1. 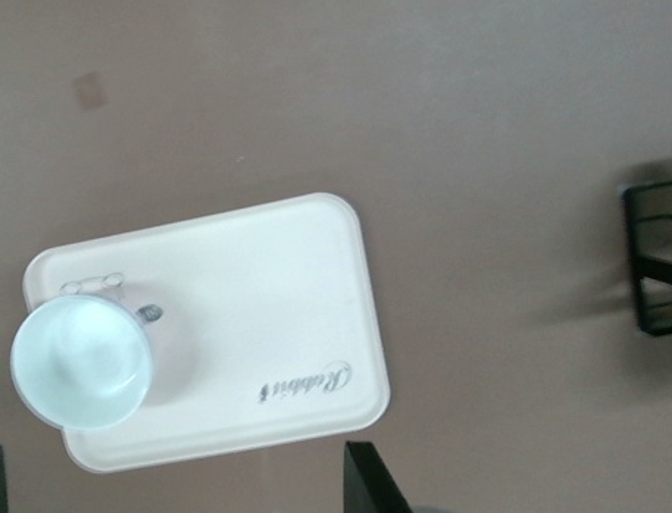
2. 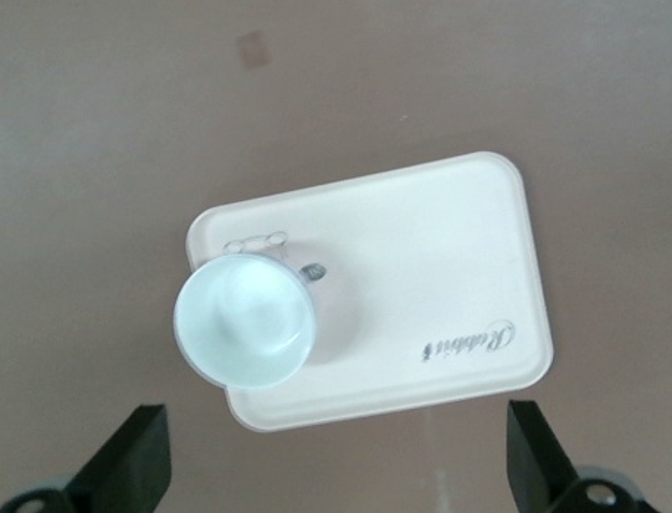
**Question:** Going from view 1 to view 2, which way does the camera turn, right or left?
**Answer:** Left.

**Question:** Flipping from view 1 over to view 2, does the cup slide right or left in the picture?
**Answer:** Right.

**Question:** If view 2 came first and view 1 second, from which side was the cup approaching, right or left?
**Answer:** Right.

